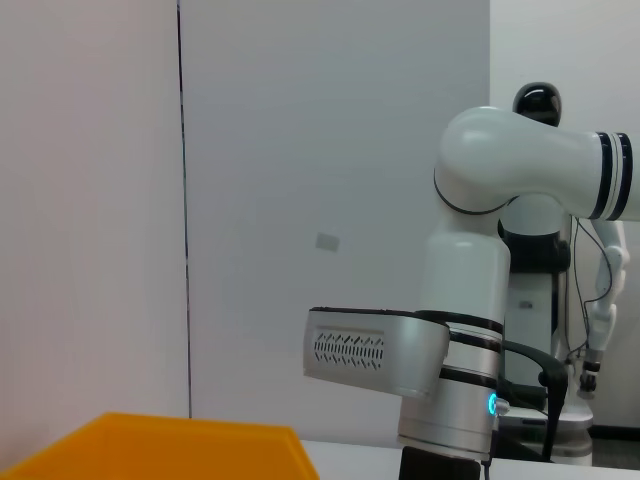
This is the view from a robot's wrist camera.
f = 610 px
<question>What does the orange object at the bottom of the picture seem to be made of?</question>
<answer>It seems to be made of plastic.</answer>
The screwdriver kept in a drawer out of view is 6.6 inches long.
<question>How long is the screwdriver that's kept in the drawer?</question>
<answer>The screwdriver in the drawer is 6.6 inches long.</answer>
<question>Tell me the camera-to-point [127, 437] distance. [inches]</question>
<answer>Estimated at 22.1 inches.</answer>
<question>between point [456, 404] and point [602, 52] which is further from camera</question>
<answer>Point [602, 52], I'd say.</answer>
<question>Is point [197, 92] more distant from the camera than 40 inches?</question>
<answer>No</answer>
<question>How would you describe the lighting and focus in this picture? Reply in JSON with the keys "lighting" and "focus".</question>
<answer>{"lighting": "fairly even indoor light", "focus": "slightly soft, but the main shapes are clear"}</answer>
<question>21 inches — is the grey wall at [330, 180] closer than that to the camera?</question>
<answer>No</answer>
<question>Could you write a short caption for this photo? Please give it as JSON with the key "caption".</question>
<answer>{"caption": "A white robot arm with black bands reaching down beside an orange object, with another robot in the background"}</answer>
